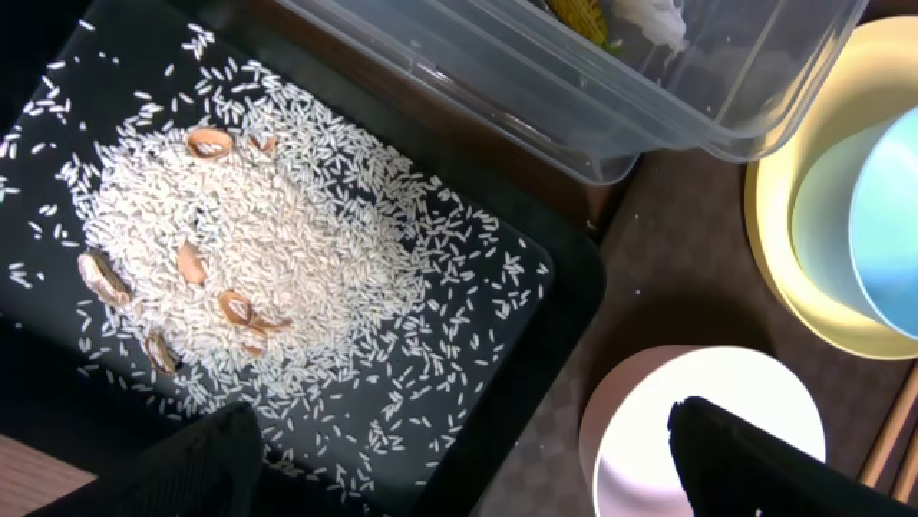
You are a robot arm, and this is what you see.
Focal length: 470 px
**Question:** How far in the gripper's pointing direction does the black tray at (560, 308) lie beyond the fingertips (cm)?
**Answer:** 13cm

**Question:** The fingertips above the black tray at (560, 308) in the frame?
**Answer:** No

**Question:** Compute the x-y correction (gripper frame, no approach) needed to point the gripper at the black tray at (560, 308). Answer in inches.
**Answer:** Right by 2in, down by 2in

